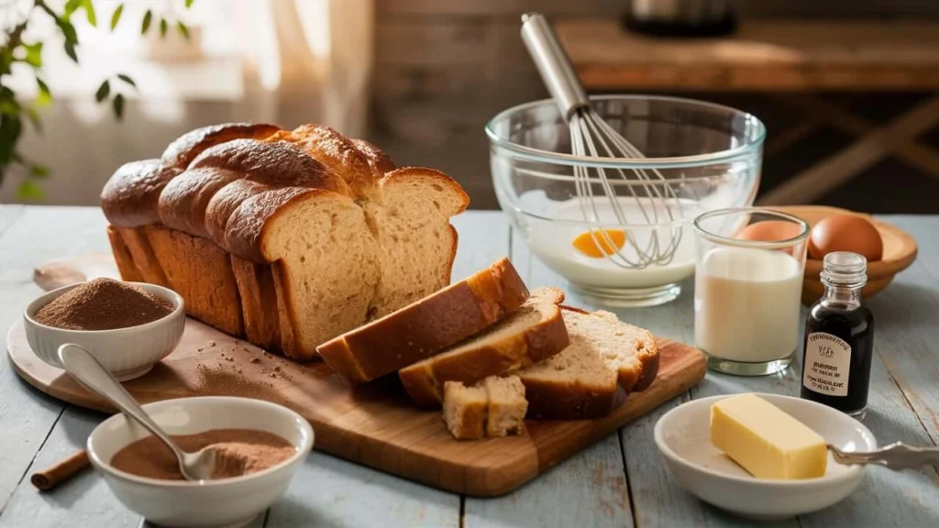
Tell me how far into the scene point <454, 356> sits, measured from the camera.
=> 0.973 meters
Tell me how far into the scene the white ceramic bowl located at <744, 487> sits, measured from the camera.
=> 0.867 meters
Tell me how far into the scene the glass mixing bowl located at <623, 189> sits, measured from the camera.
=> 1.283 meters
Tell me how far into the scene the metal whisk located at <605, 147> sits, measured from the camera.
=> 1.196 meters
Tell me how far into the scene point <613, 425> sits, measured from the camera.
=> 0.984 meters
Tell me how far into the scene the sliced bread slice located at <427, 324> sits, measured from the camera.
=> 0.990 meters
